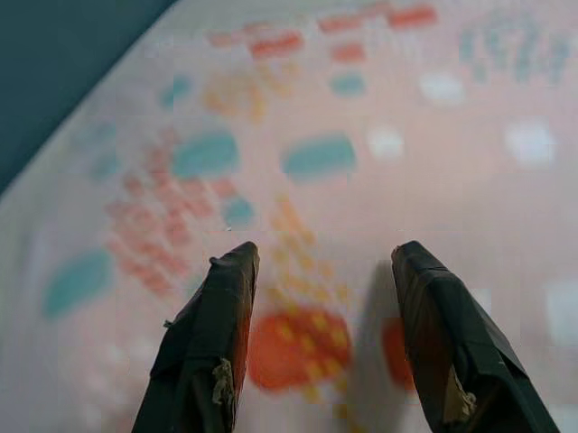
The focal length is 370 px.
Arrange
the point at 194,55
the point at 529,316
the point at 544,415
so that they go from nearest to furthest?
1. the point at 544,415
2. the point at 529,316
3. the point at 194,55

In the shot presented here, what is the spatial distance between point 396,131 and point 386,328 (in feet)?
0.25

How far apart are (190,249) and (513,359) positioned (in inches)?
4.12

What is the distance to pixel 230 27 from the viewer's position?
0.24m

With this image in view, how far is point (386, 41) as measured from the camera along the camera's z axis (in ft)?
0.62

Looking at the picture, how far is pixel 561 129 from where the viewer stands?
0.14 metres

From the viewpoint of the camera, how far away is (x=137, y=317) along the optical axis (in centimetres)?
12.7

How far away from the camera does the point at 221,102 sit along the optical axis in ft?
0.58

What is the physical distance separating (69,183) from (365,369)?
15.6 cm

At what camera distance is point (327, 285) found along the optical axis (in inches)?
4.67

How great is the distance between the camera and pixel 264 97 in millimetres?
171

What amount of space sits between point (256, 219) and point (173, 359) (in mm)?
73

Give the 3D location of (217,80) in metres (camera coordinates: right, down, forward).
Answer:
(-0.038, -0.069, 0.193)

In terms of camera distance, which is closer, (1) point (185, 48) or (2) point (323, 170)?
(2) point (323, 170)

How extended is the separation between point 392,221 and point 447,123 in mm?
51

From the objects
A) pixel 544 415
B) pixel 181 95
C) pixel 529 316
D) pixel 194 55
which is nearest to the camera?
pixel 544 415

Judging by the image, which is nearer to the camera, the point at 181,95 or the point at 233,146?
the point at 233,146

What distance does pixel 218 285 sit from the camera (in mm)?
81

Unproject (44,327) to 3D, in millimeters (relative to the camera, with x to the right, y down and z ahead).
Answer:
(-94, 44, 140)

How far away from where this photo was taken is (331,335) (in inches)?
4.40

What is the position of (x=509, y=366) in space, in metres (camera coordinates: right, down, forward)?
(0.039, 0.027, 0.065)

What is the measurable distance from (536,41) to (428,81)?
0.194 feet

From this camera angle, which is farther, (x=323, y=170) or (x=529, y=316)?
(x=323, y=170)
